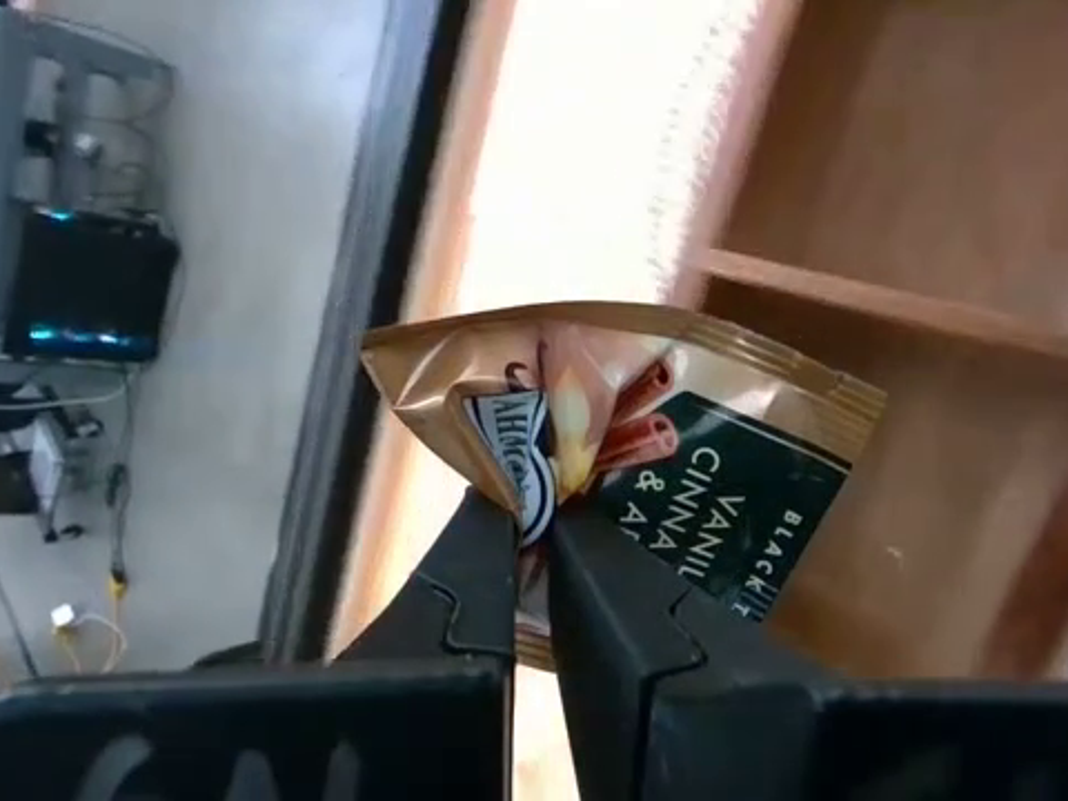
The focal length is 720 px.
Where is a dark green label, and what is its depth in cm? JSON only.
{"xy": [724, 503], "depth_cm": 10.3}
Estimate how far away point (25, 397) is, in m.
2.892
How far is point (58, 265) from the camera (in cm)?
233.5
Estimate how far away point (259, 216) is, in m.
2.137
